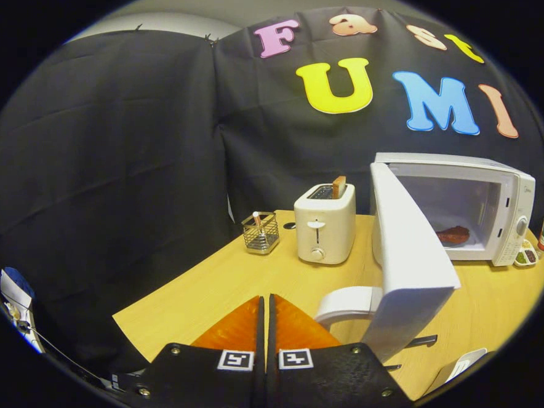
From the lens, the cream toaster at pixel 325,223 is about 39.4 cm away.
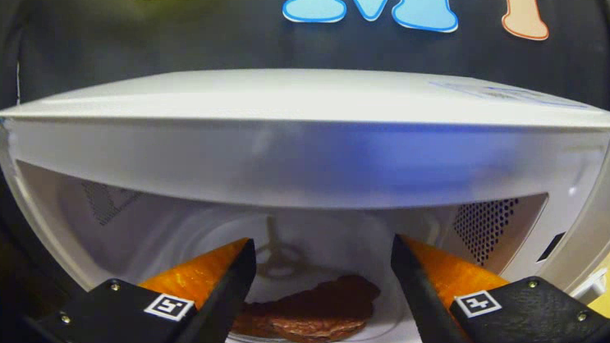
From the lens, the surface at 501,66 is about 39.6 cm away.
